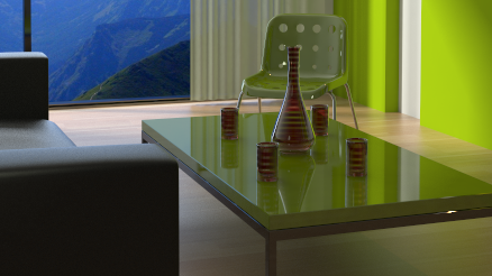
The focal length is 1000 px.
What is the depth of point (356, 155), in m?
3.355
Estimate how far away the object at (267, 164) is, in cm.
331.3
